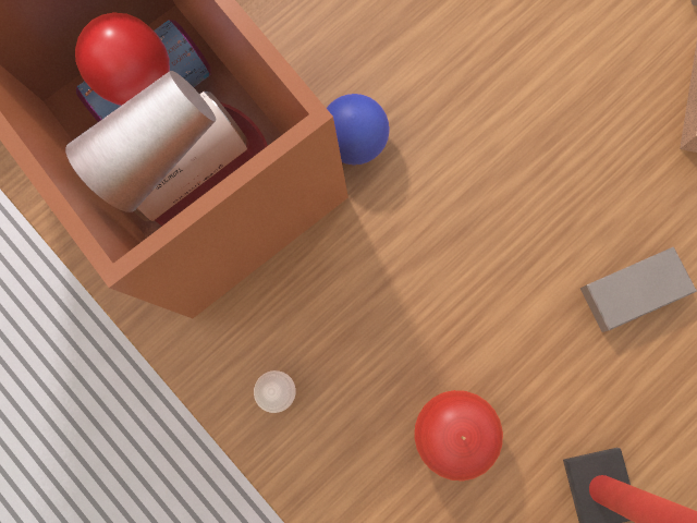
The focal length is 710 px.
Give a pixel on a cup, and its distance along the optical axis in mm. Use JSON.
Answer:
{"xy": [141, 142], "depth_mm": 556}

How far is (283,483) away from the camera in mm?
681

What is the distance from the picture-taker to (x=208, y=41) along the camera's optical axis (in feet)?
2.44

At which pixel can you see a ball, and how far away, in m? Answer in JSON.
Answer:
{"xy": [274, 391], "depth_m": 0.658}

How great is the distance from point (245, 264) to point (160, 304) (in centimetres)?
10.1

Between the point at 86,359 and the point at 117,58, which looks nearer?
the point at 117,58

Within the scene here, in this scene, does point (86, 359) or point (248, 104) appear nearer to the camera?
point (248, 104)

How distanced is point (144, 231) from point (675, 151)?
0.55m

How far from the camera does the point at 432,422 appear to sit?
0.62 metres

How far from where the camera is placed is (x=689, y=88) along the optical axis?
72.8 centimetres

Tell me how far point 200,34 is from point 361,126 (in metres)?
0.22

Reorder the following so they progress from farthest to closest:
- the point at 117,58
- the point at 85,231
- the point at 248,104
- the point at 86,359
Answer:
the point at 86,359, the point at 248,104, the point at 117,58, the point at 85,231

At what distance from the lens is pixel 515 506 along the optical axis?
0.67 metres

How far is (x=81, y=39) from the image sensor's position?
2.036ft

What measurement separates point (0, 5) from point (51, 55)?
0.09m

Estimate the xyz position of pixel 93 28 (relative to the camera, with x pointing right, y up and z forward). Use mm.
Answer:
(-221, 201, 615)

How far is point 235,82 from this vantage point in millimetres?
754

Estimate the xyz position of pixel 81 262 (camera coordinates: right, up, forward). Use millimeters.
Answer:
(-274, -1, 730)

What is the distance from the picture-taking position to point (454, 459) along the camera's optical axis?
1.999 feet
